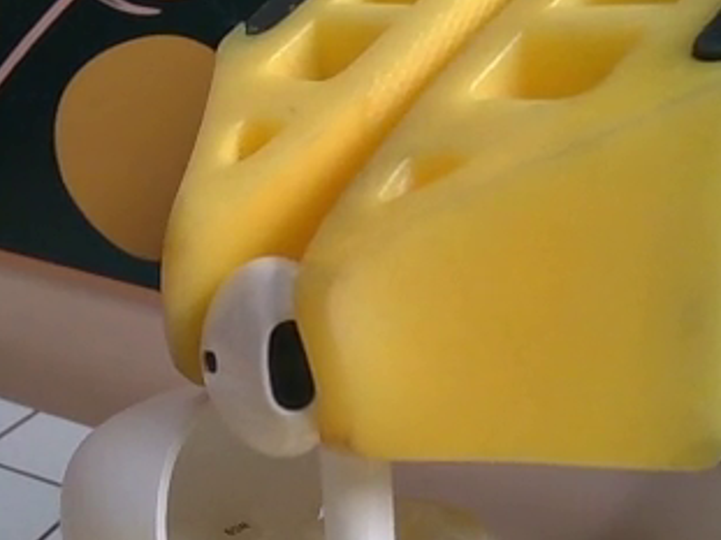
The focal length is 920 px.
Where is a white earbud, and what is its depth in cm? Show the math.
Location: (258, 371)
Opposite edges: (241, 266), (270, 452)
Span in pixels = sqrt((270 - 241)^2 + (452 - 266)^2) = 188 px
Actual span: about 1.4 cm
Distance = focal length * actual span / span in pixels = 920 * 1.4 / 188 = 6.9 cm
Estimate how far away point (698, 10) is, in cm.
6.9
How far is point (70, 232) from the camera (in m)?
0.78
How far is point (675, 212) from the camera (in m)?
0.07
